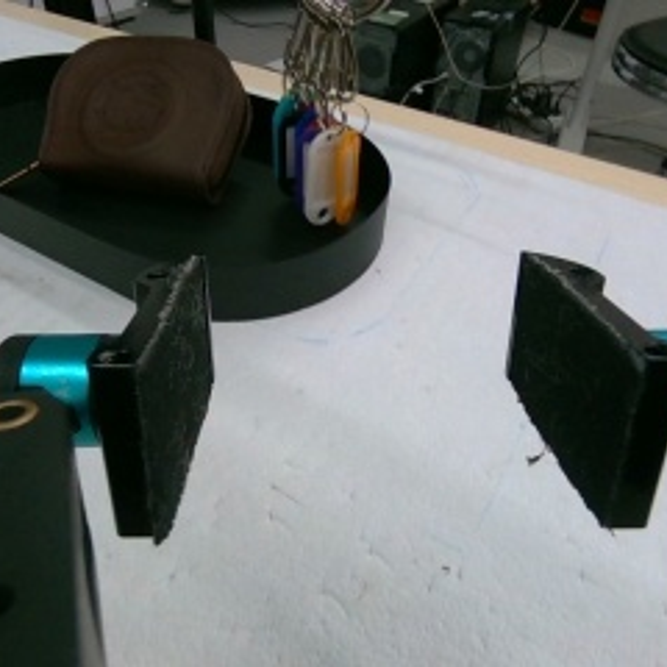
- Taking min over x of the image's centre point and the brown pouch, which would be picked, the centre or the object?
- The object
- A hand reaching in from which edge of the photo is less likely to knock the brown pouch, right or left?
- Right
